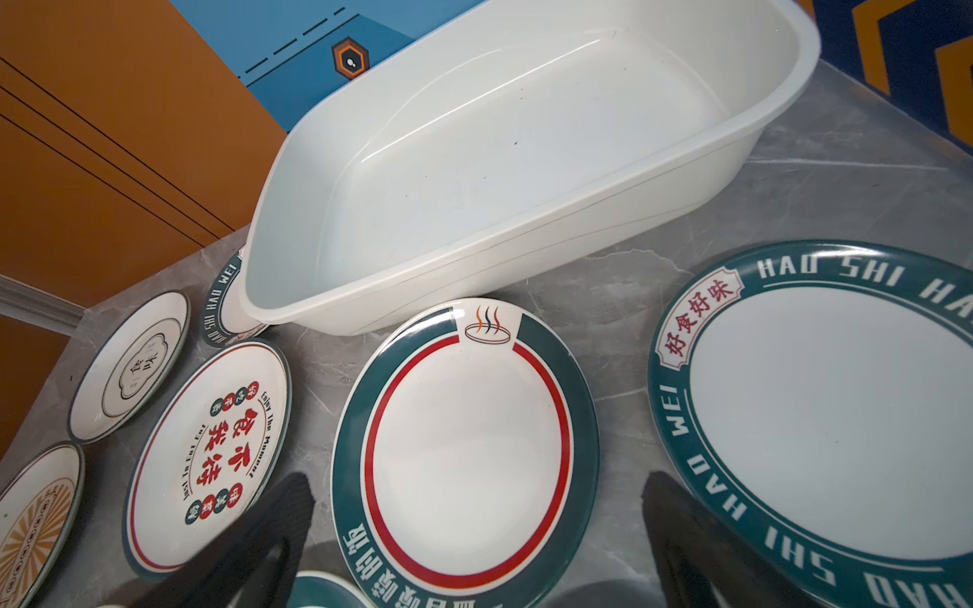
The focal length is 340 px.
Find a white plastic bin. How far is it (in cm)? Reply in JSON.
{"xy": [559, 123], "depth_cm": 38.0}
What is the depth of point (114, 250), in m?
0.588
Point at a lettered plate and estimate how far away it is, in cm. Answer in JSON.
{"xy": [211, 450], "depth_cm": 35.3}
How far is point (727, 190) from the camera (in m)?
0.271
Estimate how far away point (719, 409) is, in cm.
20.1
